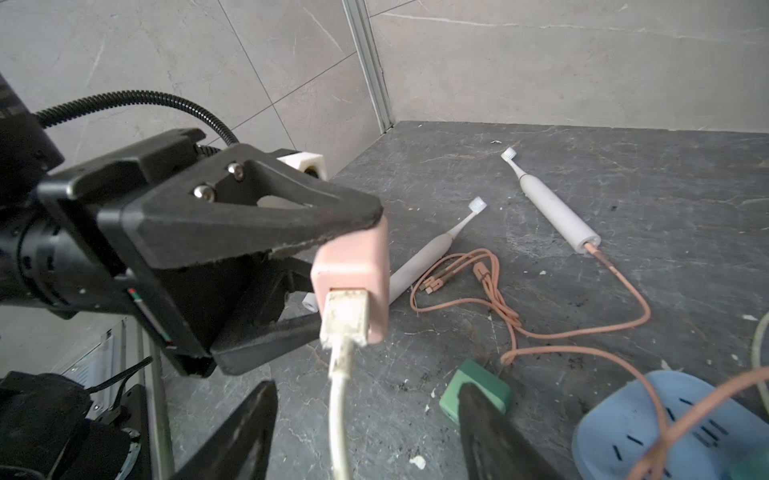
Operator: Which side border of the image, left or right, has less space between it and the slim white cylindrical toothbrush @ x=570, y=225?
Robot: right
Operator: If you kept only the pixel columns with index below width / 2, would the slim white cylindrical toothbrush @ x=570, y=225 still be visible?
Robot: no
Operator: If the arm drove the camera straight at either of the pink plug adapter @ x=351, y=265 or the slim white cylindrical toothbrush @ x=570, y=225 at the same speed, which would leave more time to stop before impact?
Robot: the slim white cylindrical toothbrush
